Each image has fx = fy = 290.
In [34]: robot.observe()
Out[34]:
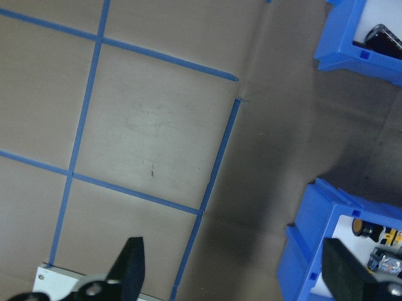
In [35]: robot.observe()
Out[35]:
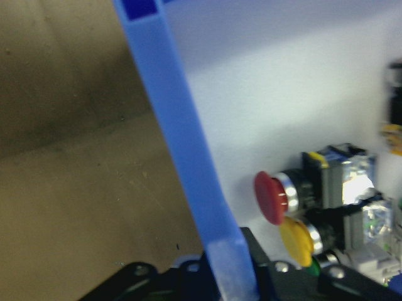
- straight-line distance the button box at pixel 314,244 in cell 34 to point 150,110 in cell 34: 32.0 cm
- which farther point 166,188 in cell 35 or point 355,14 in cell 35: Point 166,188 in cell 35
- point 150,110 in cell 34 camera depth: 47.9 cm
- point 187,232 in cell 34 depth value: 51.6 cm
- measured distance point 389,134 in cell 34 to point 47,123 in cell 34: 56.4 cm
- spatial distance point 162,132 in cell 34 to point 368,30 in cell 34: 35.4 cm
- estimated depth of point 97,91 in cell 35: 22.8 cm
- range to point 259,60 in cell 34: 45.6 cm
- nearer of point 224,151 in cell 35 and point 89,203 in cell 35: Point 224,151 in cell 35
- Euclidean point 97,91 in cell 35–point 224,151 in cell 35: 11.0 cm
